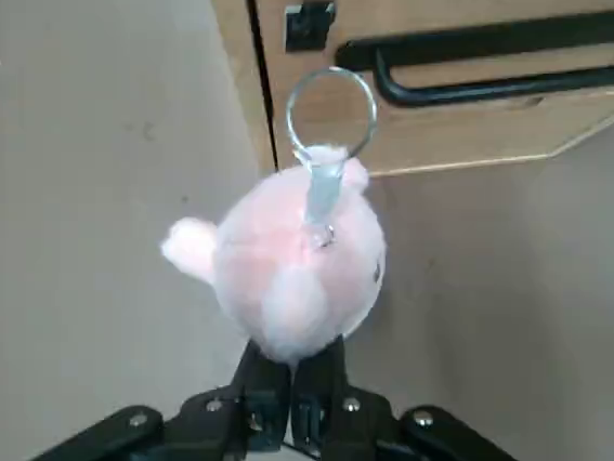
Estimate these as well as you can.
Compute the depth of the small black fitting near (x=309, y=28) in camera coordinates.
19.4 cm.
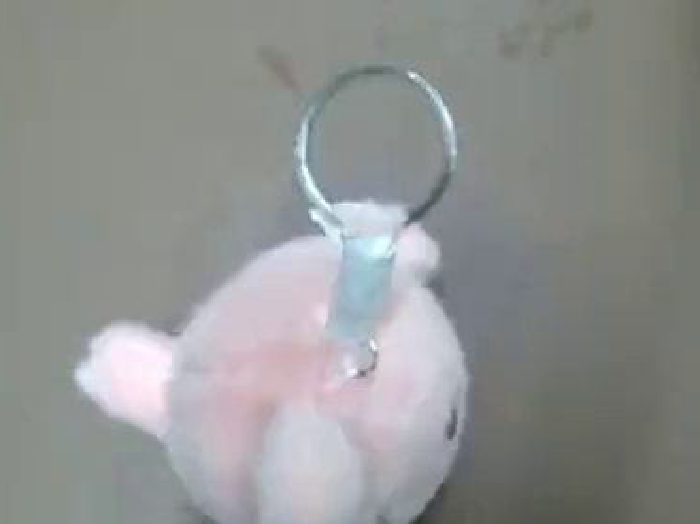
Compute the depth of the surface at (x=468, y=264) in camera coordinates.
24.0 cm.
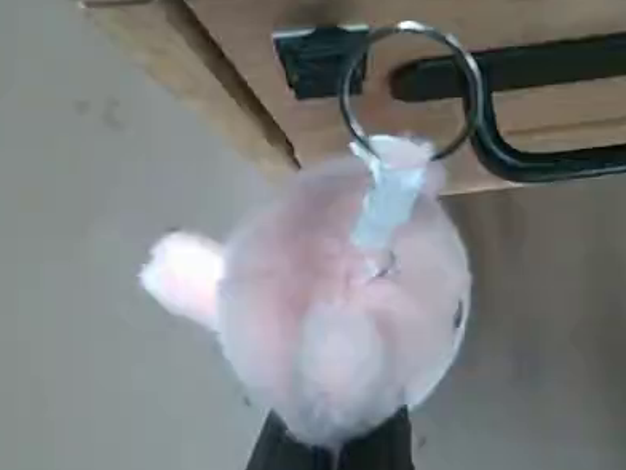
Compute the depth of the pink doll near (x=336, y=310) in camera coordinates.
13.4 cm.
